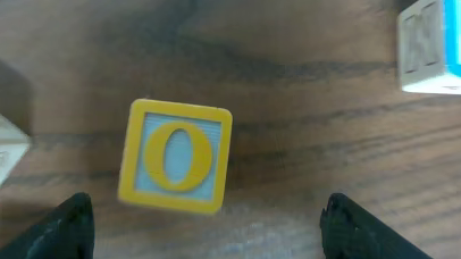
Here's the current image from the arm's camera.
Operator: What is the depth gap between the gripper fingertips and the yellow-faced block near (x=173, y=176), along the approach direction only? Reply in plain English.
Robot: The remaining forward travel before the fingers are even with the yellow-faced block near (x=173, y=176) is 0.012 m.
